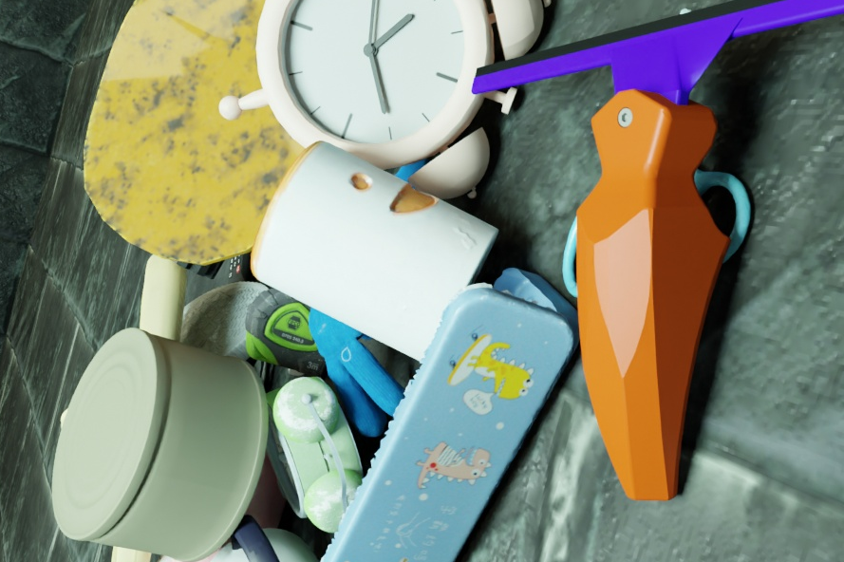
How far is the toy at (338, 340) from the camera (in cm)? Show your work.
Edges: (400, 168), (375, 438)
Physical span parallel to the image plane ~ 17.0 cm
Span in pixels = sqrt((400 - 375)**2 + (438 - 168)**2) = 271 px
Focal length ~ 870 px
Distance from the camera = focal length * physical span / span in pixels = 870 * 17.0 / 271 = 54.6 cm
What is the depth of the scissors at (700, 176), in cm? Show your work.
Edges: (727, 36), (567, 236)
Physical span parallel to the image plane ~ 11.0 cm
Span in pixels = sqrt((727 - 567)**2 + (236 - 36)**2) = 256 px
Distance from the camera = focal length * physical span / span in pixels = 870 * 11.0 / 256 = 37.4 cm
